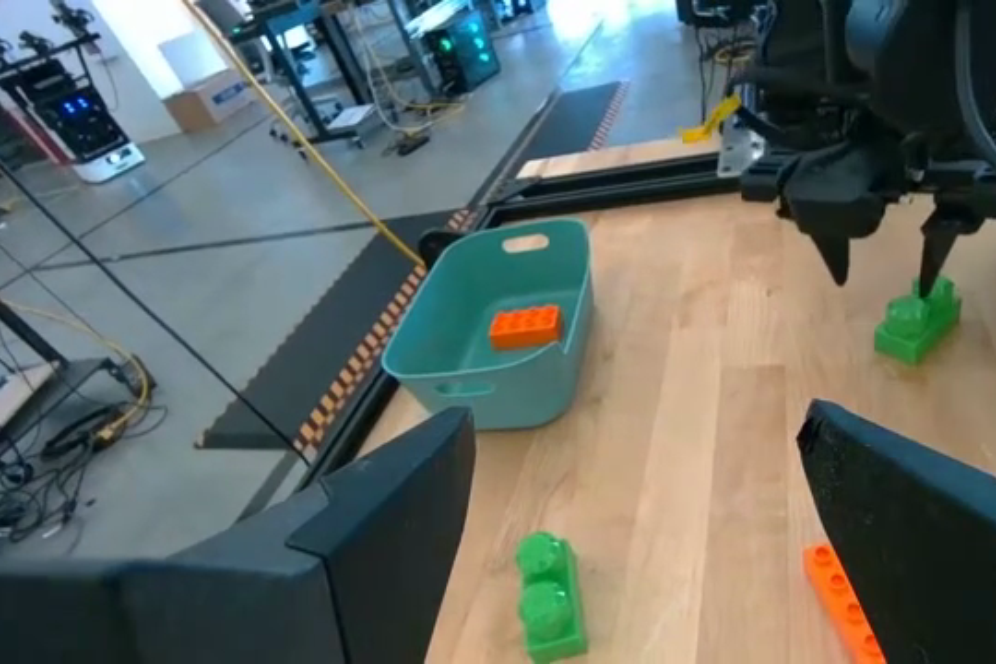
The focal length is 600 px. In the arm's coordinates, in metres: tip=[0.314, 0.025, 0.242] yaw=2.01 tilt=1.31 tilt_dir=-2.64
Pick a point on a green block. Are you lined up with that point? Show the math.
Green block: at (552, 605)
Where the gripper would land if lowered straight down: below the picture
Gap right in the picture ≈ -0.082 m
Gap up in the picture ≈ 0.100 m
Picture right, in the arm's axes = (cos(yaw), sin(yaw)) = (cos(2.01), sin(2.01)) = (-0.425, 0.905)
Picture up, in the arm's axes = (-sin(yaw), cos(yaw)) = (-0.905, -0.425)
Move = gap right × picture right + gap up × picture up = -0.082 × (-0.425, 0.905) + 0.100 × (-0.905, -0.425) = (-0.056, -0.117) m
New position = tip + move = (0.314, 0.025) + (-0.056, -0.117) = (0.258, -0.092) m
Length of the move = √((-0.056)² + (-0.117)²) = 0.130 m
Lined up (within 0.02 m)? 0.130 ≥ 0.02, so no
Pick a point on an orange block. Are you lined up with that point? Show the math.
Orange block: at (840, 609)
Where the gripper would land if lowered straight down: below the picture
Gap right in the picture ≈ 0.064 m
Gap up in the picture ≈ 0.086 m
Picture right, in the arm's axes = (cos(yaw), sin(yaw)) = (cos(2.01), sin(2.01)) = (-0.425, 0.905)
Picture up, in the arm's axes = (-sin(yaw), cos(yaw)) = (-0.905, -0.425)
Move = gap right × picture right + gap up × picture up = 0.064 × (-0.425, 0.905) + 0.086 × (-0.905, -0.425) = (-0.105, 0.021) m
New position = tip + move = (0.314, 0.025) + (-0.105, 0.021) = (0.209, 0.046) m
Length of the move = √((-0.105)² + 0.021²) = 0.107 m
Lined up (within 0.02 m)? 0.107 ≥ 0.02, so no
